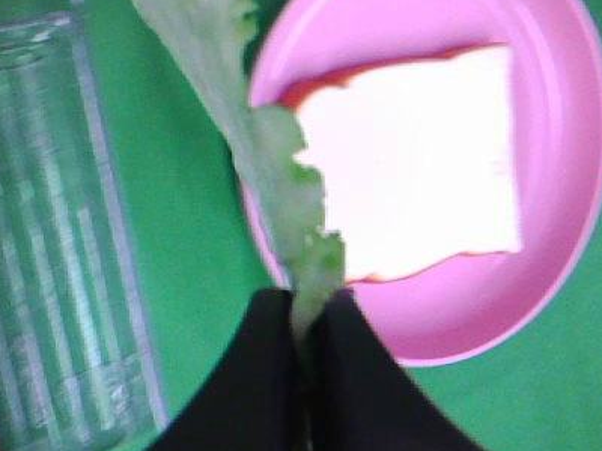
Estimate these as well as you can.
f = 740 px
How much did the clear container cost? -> Can't tell from the photo.
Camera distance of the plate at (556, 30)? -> 0.383 metres.
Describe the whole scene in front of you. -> A pink plate holding a slice of white bread with a brown crust sits on a green surface. My dark gripper, at the bottom of the view, is holding a long green leafy piece that looks like lettuce, which partly covers the plate's edge. On the left is a clear, ridged plastic container.
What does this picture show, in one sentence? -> A gripper holds a green leaf, apparently lettuce, near a slice of bread on a pink plate, with a clear container to the left on a green surface.
